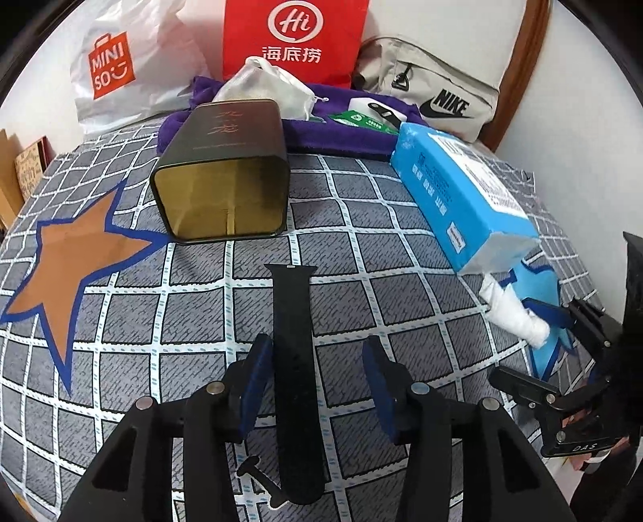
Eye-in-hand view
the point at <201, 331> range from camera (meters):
0.12
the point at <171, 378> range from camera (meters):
0.10
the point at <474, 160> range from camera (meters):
0.19
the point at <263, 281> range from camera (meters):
0.14
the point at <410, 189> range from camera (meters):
0.22
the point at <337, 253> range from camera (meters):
0.16
